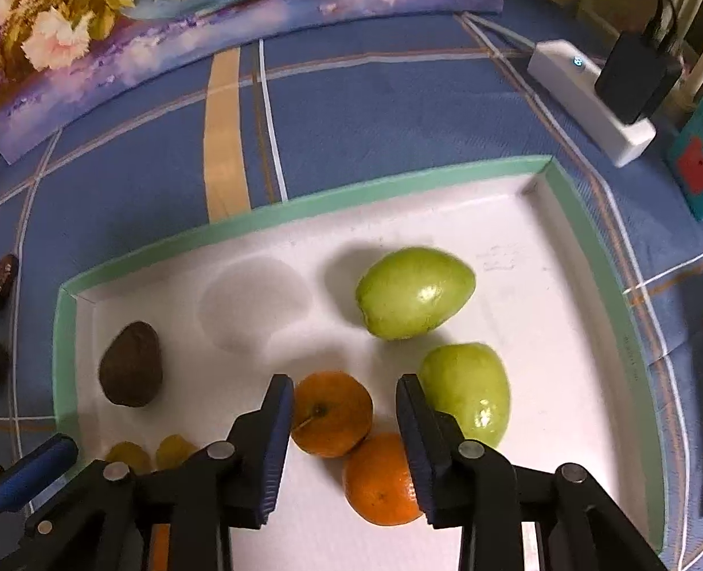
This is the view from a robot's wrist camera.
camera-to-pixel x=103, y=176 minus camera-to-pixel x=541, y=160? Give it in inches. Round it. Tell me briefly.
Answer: 2 inches.
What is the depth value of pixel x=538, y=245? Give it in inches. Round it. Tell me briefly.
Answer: Depth: 7 inches.
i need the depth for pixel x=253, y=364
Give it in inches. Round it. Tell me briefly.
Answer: About 6 inches from the camera.
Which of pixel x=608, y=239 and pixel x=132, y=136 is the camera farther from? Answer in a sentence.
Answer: Pixel x=132, y=136 is further away.
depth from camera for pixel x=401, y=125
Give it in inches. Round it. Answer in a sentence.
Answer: That's 8 inches.
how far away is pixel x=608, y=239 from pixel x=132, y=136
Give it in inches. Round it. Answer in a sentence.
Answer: That's roughly 14 inches.
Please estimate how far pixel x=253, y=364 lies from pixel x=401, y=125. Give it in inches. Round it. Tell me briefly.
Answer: About 7 inches.
